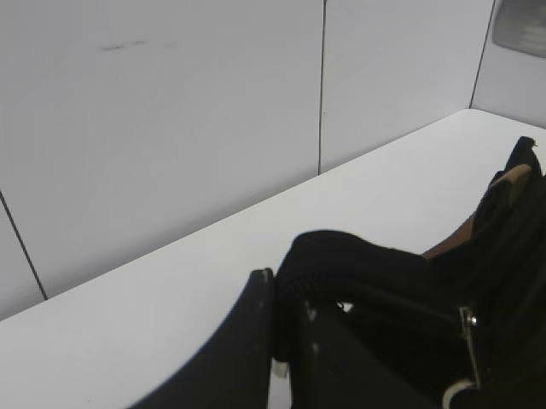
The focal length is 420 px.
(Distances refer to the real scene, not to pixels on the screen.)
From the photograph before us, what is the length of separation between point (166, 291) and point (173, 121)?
0.174 m

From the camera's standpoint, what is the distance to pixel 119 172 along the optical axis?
425 mm

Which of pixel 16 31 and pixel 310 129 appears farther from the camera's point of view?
pixel 310 129

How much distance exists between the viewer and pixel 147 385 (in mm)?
318

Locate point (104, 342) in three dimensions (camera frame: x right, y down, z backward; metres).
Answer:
(-0.141, 0.123, -0.348)

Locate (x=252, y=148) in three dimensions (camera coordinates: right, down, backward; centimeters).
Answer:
(-2.9, -5.5, -51.9)

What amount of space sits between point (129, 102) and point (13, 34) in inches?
4.18

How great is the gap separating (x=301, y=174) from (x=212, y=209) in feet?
0.475

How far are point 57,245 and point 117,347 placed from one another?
5.05 inches

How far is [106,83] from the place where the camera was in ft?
1.252

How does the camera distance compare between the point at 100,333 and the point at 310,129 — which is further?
the point at 310,129

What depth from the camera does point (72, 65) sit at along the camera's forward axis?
358 millimetres

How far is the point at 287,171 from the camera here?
0.572 metres

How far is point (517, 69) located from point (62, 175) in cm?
72.9

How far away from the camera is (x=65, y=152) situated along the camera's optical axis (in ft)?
1.261

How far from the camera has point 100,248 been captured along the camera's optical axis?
1.424 feet

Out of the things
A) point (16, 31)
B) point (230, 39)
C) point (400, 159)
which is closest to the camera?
point (16, 31)

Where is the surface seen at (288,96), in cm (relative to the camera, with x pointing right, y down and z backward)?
(1.6, -12.0, -52.3)

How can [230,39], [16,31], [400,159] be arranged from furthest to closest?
[400,159] → [230,39] → [16,31]

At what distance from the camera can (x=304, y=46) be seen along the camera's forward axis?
50.7cm

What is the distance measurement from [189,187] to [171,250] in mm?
77

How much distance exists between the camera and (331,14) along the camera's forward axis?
50.8cm

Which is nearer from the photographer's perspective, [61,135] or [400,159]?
[61,135]
